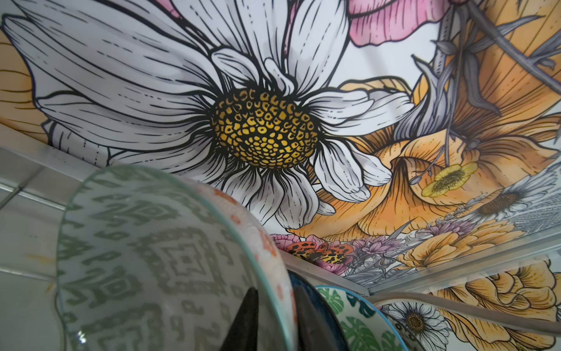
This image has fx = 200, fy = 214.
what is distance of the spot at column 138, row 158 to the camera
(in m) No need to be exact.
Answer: The depth is 0.20 m.
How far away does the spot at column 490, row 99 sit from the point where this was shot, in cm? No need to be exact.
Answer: Approximately 19 cm.
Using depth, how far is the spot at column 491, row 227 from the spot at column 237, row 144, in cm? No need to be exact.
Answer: Roughly 49 cm in a straight line.
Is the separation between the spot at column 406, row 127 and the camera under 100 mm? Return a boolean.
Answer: False
